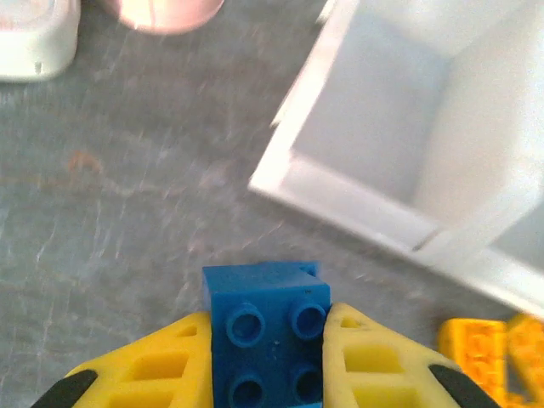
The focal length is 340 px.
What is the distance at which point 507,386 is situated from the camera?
0.232m

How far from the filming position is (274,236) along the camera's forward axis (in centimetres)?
21.1

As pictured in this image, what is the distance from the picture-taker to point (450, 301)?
0.761 feet

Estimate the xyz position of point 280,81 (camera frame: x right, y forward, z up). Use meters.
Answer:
(0.009, 0.229, 0.085)

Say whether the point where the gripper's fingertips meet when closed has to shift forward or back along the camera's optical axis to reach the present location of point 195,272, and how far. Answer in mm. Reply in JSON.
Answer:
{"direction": "forward", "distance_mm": 103}

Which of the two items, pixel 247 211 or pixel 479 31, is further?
pixel 479 31

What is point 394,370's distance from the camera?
6.9 cm

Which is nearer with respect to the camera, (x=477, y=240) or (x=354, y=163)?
(x=477, y=240)

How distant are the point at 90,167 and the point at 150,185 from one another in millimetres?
35

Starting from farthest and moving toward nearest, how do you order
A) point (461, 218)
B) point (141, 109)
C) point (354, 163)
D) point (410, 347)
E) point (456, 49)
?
point (456, 49)
point (354, 163)
point (141, 109)
point (461, 218)
point (410, 347)

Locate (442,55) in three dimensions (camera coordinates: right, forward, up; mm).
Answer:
(137, 260, 117)

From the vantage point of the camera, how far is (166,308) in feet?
0.622

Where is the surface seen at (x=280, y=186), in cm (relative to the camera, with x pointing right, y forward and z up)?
(0.7, 18.1, 1.0)

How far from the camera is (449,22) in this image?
234mm

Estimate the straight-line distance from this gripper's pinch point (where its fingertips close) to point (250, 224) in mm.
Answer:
118

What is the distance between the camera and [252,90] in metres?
0.223

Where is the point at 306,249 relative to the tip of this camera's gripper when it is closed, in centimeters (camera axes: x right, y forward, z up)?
(2.3, 12.1, 0.6)

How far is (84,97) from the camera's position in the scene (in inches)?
7.79

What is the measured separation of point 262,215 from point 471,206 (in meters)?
0.117

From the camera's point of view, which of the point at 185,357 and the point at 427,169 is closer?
the point at 185,357

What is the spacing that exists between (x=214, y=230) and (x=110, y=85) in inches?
4.30

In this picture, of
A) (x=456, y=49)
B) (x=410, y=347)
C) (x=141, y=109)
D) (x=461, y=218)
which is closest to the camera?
(x=410, y=347)

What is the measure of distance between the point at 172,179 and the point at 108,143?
4.3 centimetres

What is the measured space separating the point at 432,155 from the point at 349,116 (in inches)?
2.48

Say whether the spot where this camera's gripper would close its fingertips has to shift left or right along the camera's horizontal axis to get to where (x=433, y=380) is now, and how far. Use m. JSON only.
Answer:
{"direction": "right", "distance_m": 0.028}

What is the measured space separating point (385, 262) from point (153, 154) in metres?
0.166

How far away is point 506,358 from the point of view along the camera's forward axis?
0.767ft
